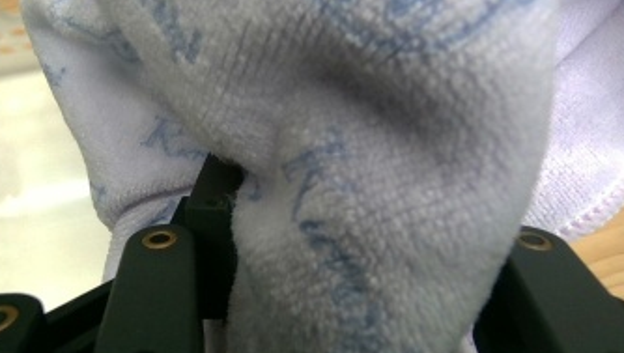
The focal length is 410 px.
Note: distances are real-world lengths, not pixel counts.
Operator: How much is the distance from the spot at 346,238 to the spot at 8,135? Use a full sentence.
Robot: The 3D distance between the spot at 346,238 and the spot at 8,135 comes to 10.3 inches.
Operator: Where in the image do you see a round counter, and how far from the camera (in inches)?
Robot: I don't see any round counter in this image.
